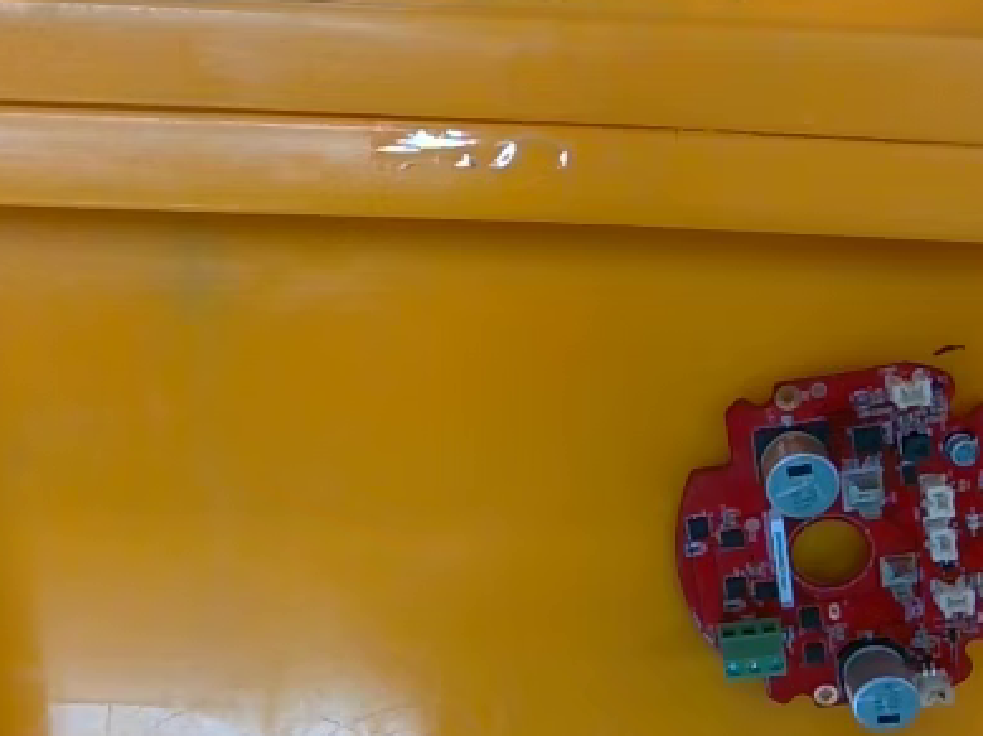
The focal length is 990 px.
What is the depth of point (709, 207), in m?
0.159
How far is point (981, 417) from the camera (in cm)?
22.7
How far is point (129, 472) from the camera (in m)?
0.243
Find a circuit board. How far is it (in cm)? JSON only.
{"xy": [951, 533], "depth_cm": 23.2}
